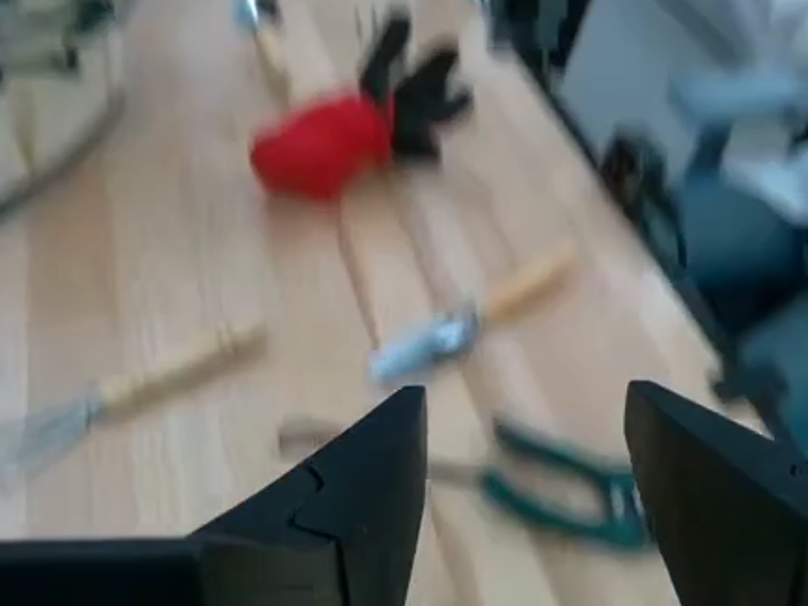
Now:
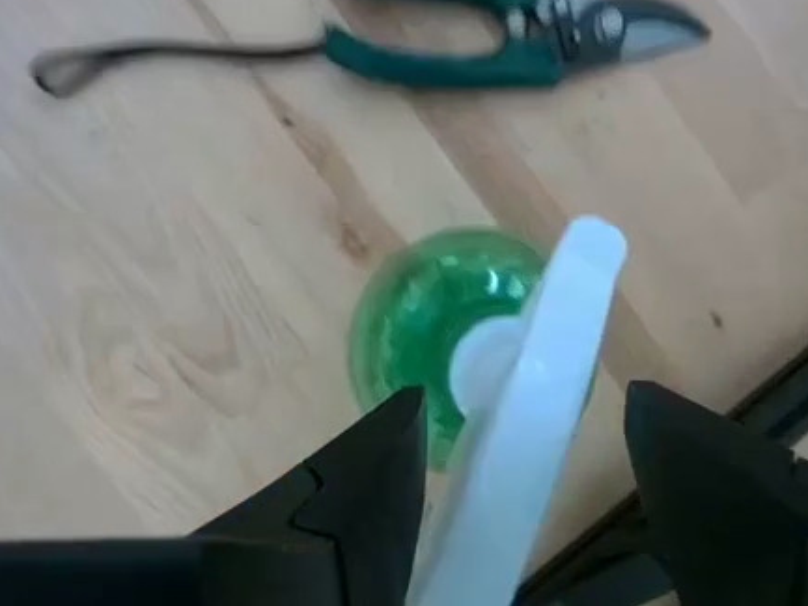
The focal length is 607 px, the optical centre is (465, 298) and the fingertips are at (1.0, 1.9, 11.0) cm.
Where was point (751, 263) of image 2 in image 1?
out of view
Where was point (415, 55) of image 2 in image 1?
[542, 505]
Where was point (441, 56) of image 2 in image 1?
[561, 512]
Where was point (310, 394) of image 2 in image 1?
out of view
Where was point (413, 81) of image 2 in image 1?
[539, 520]
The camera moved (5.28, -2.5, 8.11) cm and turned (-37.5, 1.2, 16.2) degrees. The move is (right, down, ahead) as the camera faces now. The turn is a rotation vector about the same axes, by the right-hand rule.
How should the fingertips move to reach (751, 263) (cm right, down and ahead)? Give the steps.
Match in image 1: out of view, so can't triangulate
Estimated depth ≈ 26.3 cm
Right of the camera = (x − centre x) × depth ÷ focal length = (751 − 465) × 26.3 ÷ 607 = 12.4 cm
Down from the camera = (y − centre y) × depth ÷ focal length = (263 − 298) × 26.3 ÷ 607 = -1.5 cm
From the fingertips = (right, down, depth) − fingertips = (12.4, -1.5, 26.3) − (1.0, 1.9, 11.0) = (11.4, -3.4, 15.3) cm
Is that point where the fingertips would close? no
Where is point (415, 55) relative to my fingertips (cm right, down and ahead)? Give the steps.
Match in image 1: (542, 505)
Lens distortion: small
With the camera's turn undone = (542, 505) rotated by (37.5, -1.2, -16.2) degrees = (526, 69)
Parallax in x = 526 − 415 = 111 px
Pixels from centre = 526 − 465 = 61 px
Depth = (focal length × move right − pixels from centre × move ahead) ÷ parallax = (607 × 5.28 − 61 × 8.11) ÷ 111 = (3204.96 − 494.71) ÷ 111 = 2710.25 ÷ 111 = 24.4 cm
Right of the camera = (x − centre x) × depth ÷ focal length = (415 − 465) × 24.4 ÷ 607 = -2.0 cm
Down from the camera = (y − centre y) × depth ÷ focal length = (55 − 298) × 24.4 ÷ 607 = -9.8 cm
From the fingertips = (right, down, depth) − fingertips = (-2.0, -9.8, 24.4) − (1.0, 1.9, 11.0) = (-3.0, -11.7, 13.4) cm
Is that point where the fingertips would close? no
